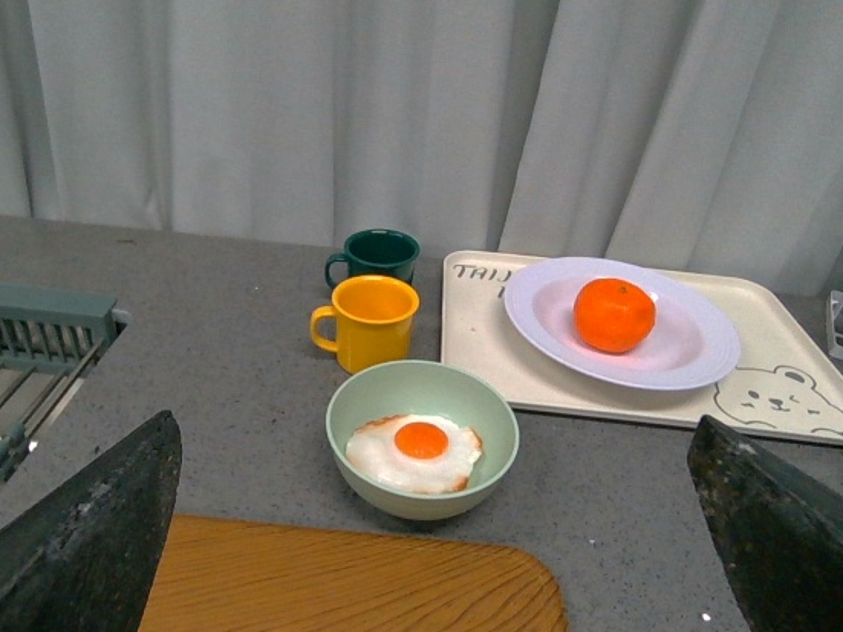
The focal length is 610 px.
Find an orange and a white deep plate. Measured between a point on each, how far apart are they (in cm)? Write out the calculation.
Orange: at (614, 314), depth ~ 56.5 cm
White deep plate: at (692, 348), depth ~ 60.9 cm
Difference in the image plane ~ 10.2 cm
Depth difference = 60.9 - 56.5 = 4.4 cm
Straight-line distance = sqrt(difference in the image plane**2 + depth difference**2) = sqrt(10.2**2 + 4.4**2) = 11.1 cm
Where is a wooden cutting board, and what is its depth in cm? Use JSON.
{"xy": [254, 600], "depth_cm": 35.7}
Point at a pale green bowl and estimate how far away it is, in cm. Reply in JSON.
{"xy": [407, 386], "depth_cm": 48.5}
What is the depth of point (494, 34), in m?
0.61
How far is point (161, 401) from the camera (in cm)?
51.7
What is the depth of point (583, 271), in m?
0.69
